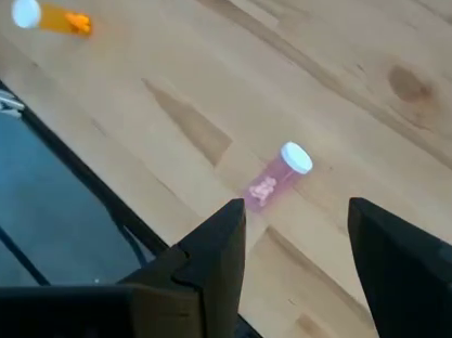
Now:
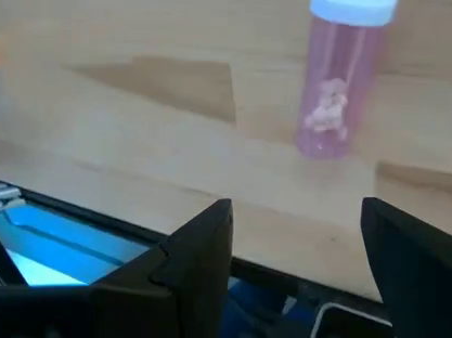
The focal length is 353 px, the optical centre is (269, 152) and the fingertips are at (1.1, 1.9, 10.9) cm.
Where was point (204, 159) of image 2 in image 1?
[184, 173]
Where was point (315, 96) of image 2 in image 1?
[261, 180]
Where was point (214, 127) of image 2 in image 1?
[203, 162]
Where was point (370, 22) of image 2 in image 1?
[297, 170]
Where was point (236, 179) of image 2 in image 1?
[196, 194]
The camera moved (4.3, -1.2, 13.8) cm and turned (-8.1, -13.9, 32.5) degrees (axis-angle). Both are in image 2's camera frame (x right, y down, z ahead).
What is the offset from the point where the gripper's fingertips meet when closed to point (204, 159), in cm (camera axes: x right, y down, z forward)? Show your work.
Same point in image 1: (184, 173)
Lens distortion: small
Without the rotation = (184, 173) rotated by (8.1, 13.9, -32.5) degrees = (277, 143)
Shift in x = 277 - 204 = 73 px
Pixels from centre = 277 - 269 = 8 px
Depth = (focal length × move right - pixels from centre × move ahead) / shift = (353 × 4.3 - 8 × 13.8) / 73 = (1517.9 - 110.4) / 73 = 1407.5 / 73 = 19.3 cm
Right of the camera = (x - centre x) × depth / focal length = (204 - 269) × 19.3 / 353 = -3.6 cm
Down from the camera = (y - centre y) × depth / focal length = (159 - 152) × 19.3 / 353 = 0.4 cm
Offset = (right, down, depth) - fingertips = (-3.6, 0.4, 19.3) - (1.1, 1.9, 10.9) = (-4.7, -1.5, 8.4) cm
Would the fingertips close on that exact spot? no
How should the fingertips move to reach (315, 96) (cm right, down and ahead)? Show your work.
Same point in image 1: (261, 180)
Lens distortion: small
Without the rotation = (261, 180) rotated by (8.1, 13.9, -32.5) degrees = (346, 108)
Shift in x = 346 - 315 = 31 px
Pixels from centre = 346 - 269 = 77 px
Depth = (focal length × move right - pixels from centre × move ahead) / shift = (353 × 4.3 - 77 × 13.8) / 31 = (1517.9 - 1062.6) / 31 = 455.3 / 31 = 14.7 cm
Right of the camera = (x - centre x) × depth / focal length = (315 - 269) × 14.7 / 353 = 1.9 cm
Down from the camera = (y - centre y) × depth / focal length = (96 - 152) × 14.7 / 353 = -2.3 cm
Offset = (right, down, depth) - fingertips = (1.9, -2.3, 14.7) - (1.1, 1.9, 10.9) = (0.8, -4.2, 3.8) cm
Would the fingertips close on that exact spot? no
